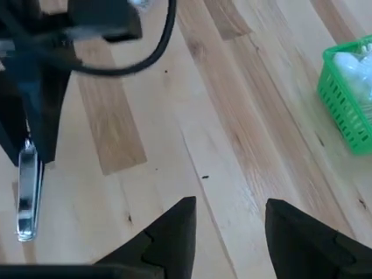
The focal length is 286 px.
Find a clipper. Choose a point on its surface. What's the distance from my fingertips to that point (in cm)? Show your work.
Where the fingertips would meet: at (232, 206), depth ≈ 10.9 cm
Clipper: at (27, 192), depth ≈ 18.7 cm
Forward = object depth − fingertip depth = 18.7 − 10.9 = 7.8 cm
Right of the fingertips ≈ -12.7 cm
Down from the fingertips ≈ 0.4 cm
Distance = √(forward² + right² + down²) = √(7.8² + (-12.7)² + 0.4²) = 14.9 cm
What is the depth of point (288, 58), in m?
0.34
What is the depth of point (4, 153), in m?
0.29
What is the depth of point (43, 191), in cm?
28.0
